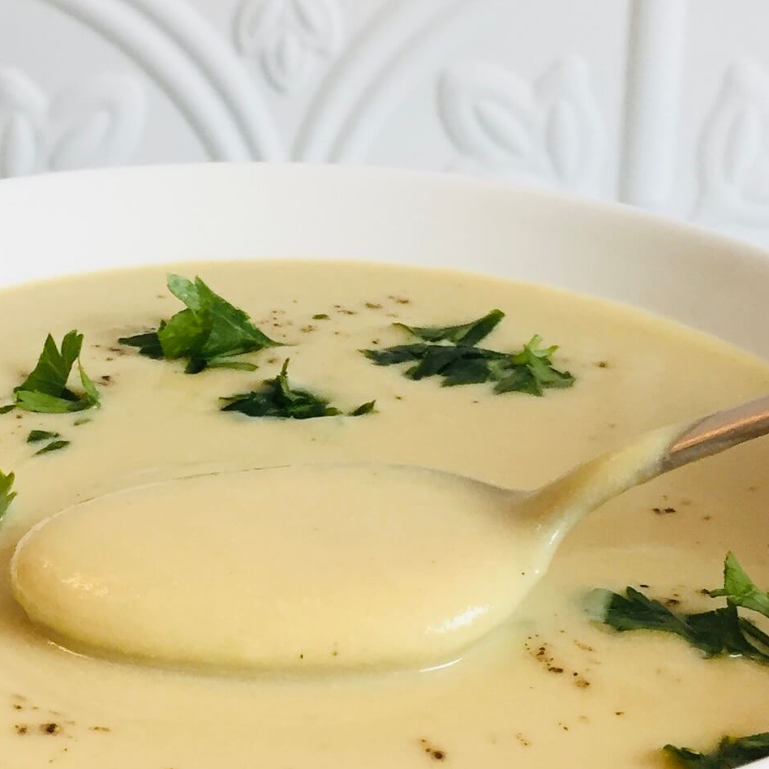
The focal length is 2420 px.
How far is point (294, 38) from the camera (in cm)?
44.4
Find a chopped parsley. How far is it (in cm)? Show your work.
Position in the image: (474, 358)
Edges: (363, 350), (573, 375)
Span in the image = √((573 - 363)² + (375 - 350)²) = 211 px
Actual span ≈ 3.0 cm
Distance = focal length · actual span / span in the image = 2420 · 3.0 / 211 = 34.4 cm
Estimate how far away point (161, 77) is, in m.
0.45
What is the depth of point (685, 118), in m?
0.46
